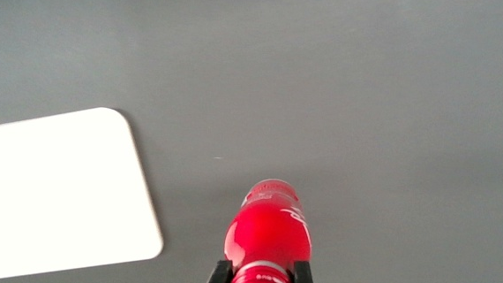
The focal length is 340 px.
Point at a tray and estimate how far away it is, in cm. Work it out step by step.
Position in the image: (73, 189)
Endpoints: (59, 114), (80, 268)
Size in pixels = sqrt((80 - 59)^2 + (268 - 114)^2) = 155 px
Real size ≈ 28.1 cm
Depth = focal length * real size / size in pixels = 340 * 28.1 / 155 = 61.6 cm
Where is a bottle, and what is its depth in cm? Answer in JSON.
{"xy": [266, 231], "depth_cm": 17.2}
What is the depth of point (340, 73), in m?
0.510
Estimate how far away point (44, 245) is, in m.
0.612
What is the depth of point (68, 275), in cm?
62.7
